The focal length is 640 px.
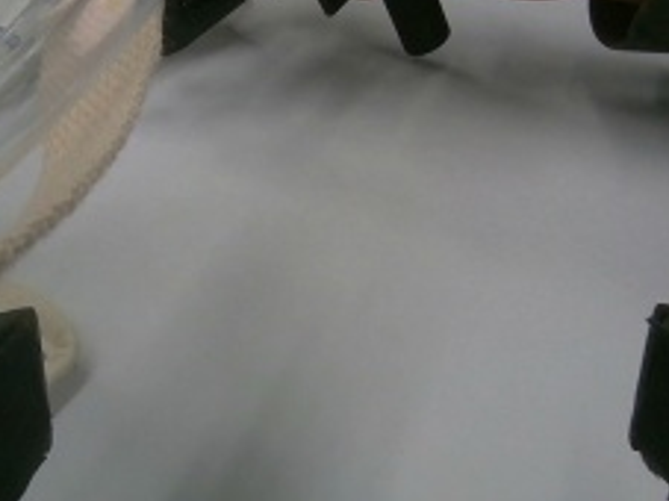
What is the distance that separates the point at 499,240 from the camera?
0.802 ft

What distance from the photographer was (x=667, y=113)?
1.144 feet

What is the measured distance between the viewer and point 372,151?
0.267m

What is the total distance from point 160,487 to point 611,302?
0.167 meters

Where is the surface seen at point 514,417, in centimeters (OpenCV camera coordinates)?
(5.1, 4.8, 18.7)

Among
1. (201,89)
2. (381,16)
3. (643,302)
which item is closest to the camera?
(643,302)

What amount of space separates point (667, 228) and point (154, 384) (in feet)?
0.708

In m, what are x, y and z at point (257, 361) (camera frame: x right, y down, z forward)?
(-0.022, 0.032, 0.180)

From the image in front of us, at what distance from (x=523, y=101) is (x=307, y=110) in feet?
0.371

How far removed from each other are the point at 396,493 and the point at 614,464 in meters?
0.066

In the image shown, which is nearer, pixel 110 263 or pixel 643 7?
pixel 110 263

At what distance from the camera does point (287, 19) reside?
1.093 ft

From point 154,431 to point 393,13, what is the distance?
24.1cm

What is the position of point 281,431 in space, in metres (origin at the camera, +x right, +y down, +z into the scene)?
(-0.014, 0.048, 0.166)

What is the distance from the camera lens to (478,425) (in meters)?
0.182

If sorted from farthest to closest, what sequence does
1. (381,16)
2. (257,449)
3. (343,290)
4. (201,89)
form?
(381,16) → (201,89) → (343,290) → (257,449)

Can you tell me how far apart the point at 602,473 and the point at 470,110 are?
0.181 m

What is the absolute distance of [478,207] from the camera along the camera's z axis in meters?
0.255

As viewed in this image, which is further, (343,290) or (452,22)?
(452,22)

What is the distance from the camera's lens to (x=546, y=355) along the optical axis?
208 mm

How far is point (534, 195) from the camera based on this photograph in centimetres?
27.0

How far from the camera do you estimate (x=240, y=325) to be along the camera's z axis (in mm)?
188
